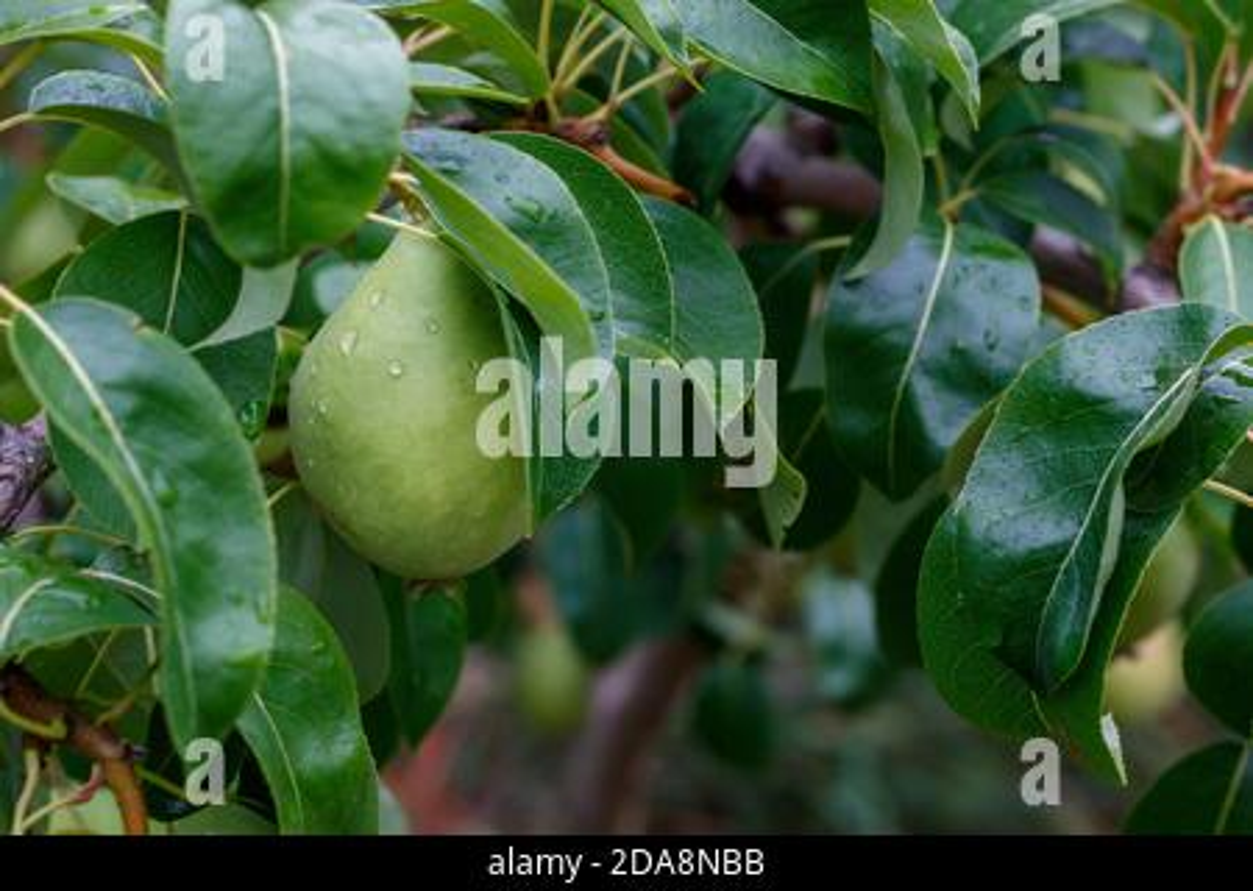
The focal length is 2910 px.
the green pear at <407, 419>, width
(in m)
0.054
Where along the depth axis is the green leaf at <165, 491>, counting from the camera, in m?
0.661
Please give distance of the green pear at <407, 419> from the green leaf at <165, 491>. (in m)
0.103
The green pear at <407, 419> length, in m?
0.088
